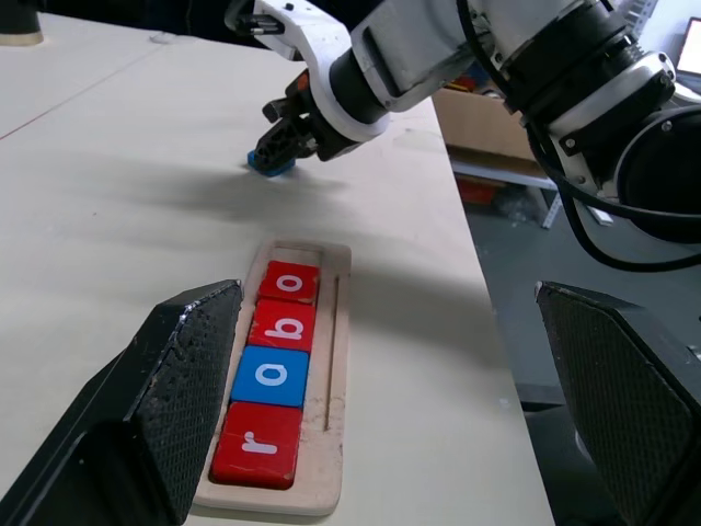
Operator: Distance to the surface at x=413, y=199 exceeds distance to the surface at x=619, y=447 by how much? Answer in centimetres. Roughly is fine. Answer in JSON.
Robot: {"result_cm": 32}
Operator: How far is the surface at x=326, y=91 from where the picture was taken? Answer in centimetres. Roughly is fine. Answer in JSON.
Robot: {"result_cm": 29}
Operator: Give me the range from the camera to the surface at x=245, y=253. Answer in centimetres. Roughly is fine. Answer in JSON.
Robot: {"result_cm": 29}
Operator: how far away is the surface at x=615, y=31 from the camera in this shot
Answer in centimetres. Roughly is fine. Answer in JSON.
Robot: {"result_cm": 21}
